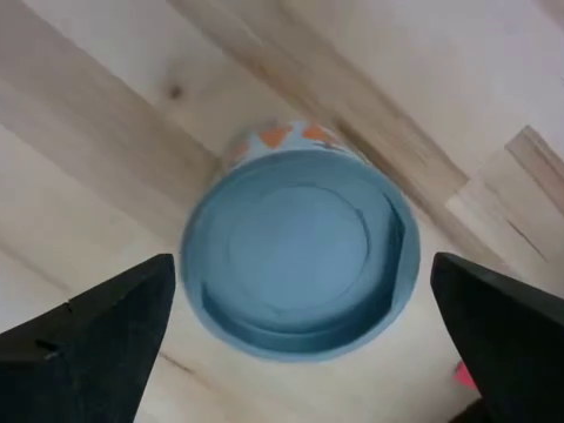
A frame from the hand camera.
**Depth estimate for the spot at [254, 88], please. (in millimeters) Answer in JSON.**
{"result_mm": 148}

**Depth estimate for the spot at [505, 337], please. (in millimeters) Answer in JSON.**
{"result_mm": 80}

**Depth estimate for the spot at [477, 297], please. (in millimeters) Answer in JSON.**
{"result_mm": 88}

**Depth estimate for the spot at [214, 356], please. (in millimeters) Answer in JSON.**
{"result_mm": 193}

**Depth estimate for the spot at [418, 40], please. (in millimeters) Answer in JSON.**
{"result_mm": 139}

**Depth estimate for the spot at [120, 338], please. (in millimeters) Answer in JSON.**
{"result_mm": 76}

